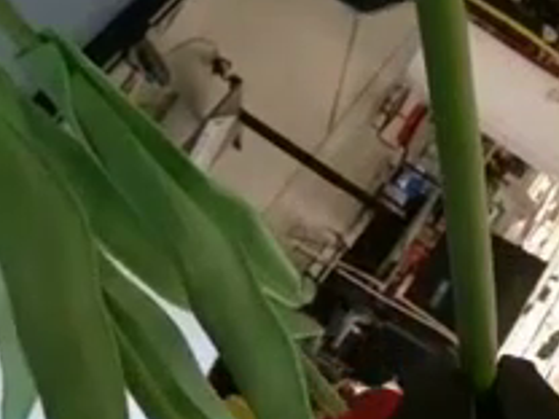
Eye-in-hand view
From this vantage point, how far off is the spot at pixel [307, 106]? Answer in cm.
454 centimeters.
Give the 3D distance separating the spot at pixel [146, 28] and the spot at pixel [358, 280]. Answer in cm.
Approximately 247 centimeters.
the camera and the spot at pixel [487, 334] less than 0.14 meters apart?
Yep.
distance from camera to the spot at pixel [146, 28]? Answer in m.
Close to 0.66 meters.
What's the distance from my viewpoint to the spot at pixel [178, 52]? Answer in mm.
It's 3578 millimeters away.
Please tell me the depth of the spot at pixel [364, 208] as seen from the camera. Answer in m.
Close to 3.68 meters.
